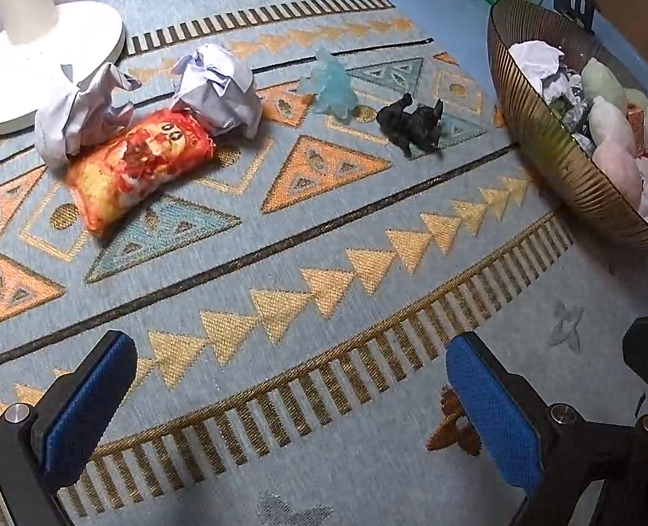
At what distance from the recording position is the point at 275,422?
15.6 centimetres

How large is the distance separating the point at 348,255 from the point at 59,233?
15.8 centimetres

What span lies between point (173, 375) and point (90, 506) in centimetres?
8.2

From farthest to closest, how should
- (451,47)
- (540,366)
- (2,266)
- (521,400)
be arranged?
(451,47)
(540,366)
(2,266)
(521,400)

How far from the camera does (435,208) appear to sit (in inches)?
8.60

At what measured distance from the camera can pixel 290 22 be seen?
268mm

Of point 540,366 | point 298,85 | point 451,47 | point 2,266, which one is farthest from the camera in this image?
point 451,47

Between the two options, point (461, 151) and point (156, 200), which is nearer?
point (156, 200)

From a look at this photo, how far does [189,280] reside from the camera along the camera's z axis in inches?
6.81

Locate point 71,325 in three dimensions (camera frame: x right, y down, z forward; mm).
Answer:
(-122, 34, 151)

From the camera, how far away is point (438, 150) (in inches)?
9.40

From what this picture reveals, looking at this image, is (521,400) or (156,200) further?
(156,200)

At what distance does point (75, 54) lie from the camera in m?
0.194

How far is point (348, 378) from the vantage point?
0.171m

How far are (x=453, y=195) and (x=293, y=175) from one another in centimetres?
10.2

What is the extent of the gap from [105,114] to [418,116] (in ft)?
0.620

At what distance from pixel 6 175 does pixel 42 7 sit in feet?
0.496

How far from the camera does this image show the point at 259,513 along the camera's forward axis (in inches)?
5.45

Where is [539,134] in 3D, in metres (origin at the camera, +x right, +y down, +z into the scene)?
(0.135, -0.074, 0.192)

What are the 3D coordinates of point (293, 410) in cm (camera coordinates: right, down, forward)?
(-1.2, 6.7, 16.0)

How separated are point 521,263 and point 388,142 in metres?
0.118

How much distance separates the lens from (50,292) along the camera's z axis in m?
0.153

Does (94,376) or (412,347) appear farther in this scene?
(412,347)
